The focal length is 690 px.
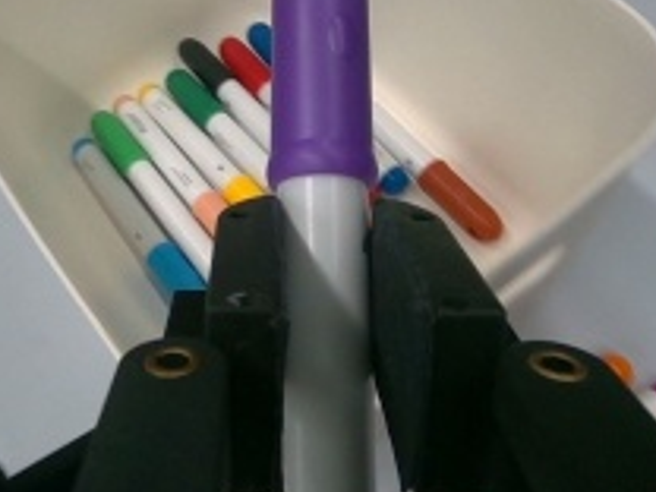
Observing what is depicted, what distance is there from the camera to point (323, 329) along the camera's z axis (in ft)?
0.310

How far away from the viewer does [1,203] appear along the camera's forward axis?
0.370 m

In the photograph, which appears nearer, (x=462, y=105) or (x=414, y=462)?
(x=414, y=462)

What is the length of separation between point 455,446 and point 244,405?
0.023 meters

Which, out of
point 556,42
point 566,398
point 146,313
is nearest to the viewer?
point 566,398

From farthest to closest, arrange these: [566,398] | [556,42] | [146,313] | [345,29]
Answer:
[146,313] > [556,42] > [345,29] > [566,398]

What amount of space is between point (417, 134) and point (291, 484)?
0.929 ft

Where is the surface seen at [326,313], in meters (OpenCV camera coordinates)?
(-0.001, 0.009, 0.095)

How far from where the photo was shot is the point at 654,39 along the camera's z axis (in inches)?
7.90

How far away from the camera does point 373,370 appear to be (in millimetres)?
96

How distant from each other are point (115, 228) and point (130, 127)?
59mm

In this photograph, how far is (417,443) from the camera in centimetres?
7.8

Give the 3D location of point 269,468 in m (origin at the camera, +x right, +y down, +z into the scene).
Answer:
(-0.007, 0.025, 0.079)

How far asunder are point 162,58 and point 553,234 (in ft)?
0.876

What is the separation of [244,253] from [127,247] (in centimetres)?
26.6

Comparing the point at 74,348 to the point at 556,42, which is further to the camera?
the point at 74,348

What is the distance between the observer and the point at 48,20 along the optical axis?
1.070ft

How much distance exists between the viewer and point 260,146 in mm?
354

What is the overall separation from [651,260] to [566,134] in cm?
10.0

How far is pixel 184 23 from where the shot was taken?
381 mm

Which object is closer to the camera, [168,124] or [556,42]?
[556,42]

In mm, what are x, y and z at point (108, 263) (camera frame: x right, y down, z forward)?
(-106, 8, 323)

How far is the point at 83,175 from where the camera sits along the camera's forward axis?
353mm
